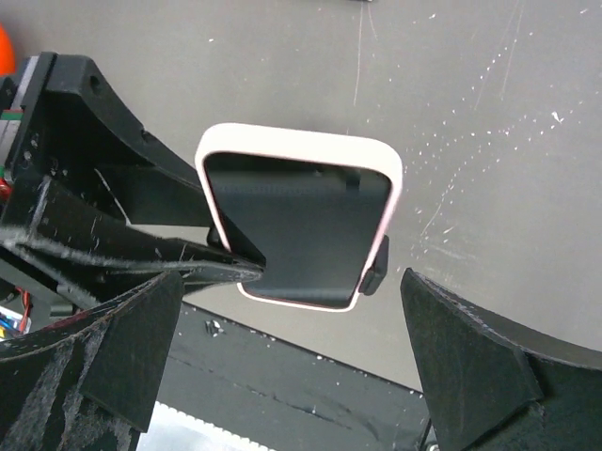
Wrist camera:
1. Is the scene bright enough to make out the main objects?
Yes, it is evenly lit.
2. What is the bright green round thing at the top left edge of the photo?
The round thing at the top left edge is orange, not green, and too little of it shows to tell what it is.
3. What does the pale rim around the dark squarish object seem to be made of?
It seems to be made of smooth plastic.
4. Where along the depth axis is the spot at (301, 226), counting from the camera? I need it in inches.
The camera is 6.9 inches from the spot at (301, 226).
